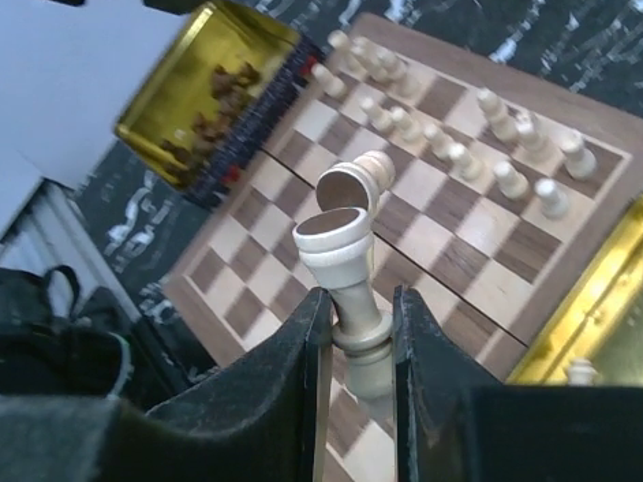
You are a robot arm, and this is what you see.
(1) Nearer to camera: the spot at (544,160), or the spot at (134,138)? Answer in a sentence.
Solution: Of the spot at (544,160) and the spot at (134,138), the lower depth value goes to the spot at (544,160).
(2) Depth of the spot at (55,321) from the viewer? (in centimetres) Answer in a sentence.
Solution: Measured from the camera, the spot at (55,321) is 46.3 cm away.
(3) Which is farther from the spot the photo was taken from, the spot at (49,335) or the spot at (112,3)? Answer in a sentence.
Solution: Comparing the spot at (112,3) and the spot at (49,335), the more distant object is the spot at (112,3).
(4) how much further back is the spot at (94,157) compared to the spot at (70,264)
(in centimetres) Answer in a sentence.
Solution: Depth-wise, the spot at (94,157) exceeds the spot at (70,264) by 10.7 cm.
